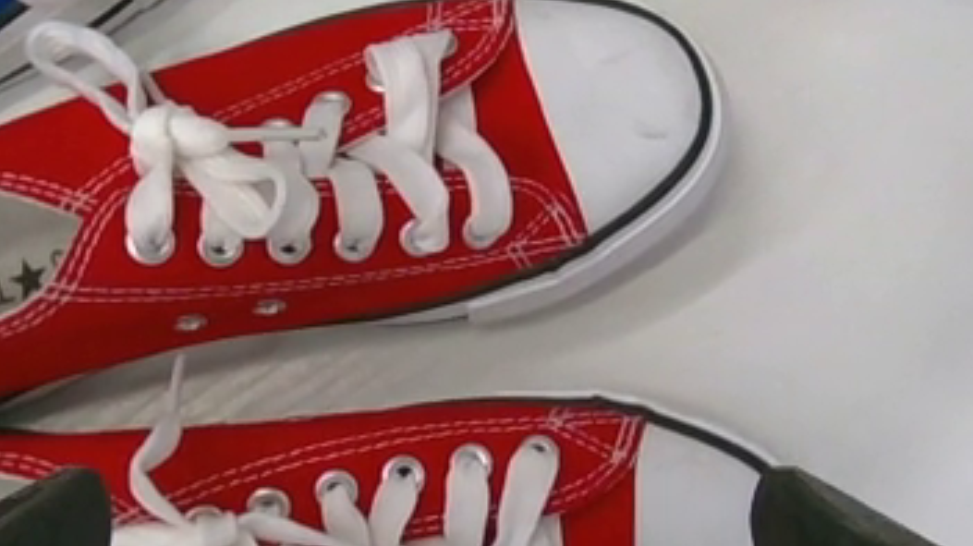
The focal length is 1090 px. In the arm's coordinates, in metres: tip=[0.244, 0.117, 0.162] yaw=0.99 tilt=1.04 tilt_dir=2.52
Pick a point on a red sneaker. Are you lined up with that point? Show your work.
Red sneaker: pixel (469, 153)
Where the gripper would land, going straight down: (401, 517)
Error right in the picture ≈ 0.016 m
Error up in the picture ≈ 0.086 m
Picture right, in the arm's axes = (cos(yaw), sin(yaw)) = (cos(0.99), sin(0.99)) = (0.549, 0.836)
Picture up, in the arm's axes = (-sin(yaw), cos(yaw)) = (-0.836, 0.549)
Move = error right * picture right + error up * picture up = 0.016 * (0.549, 0.836) + 0.086 * (-0.836, 0.549) = (-0.063, 0.061) m
Target = tip + move = (0.244, 0.117) + (-0.063, 0.061) = (0.181, 0.178) m
Length of the move = sqrt((-0.063)^2 + 0.061^2) = 0.088 m
Lined up (within 0.02 m)? 0.088 >= 0.02, so no
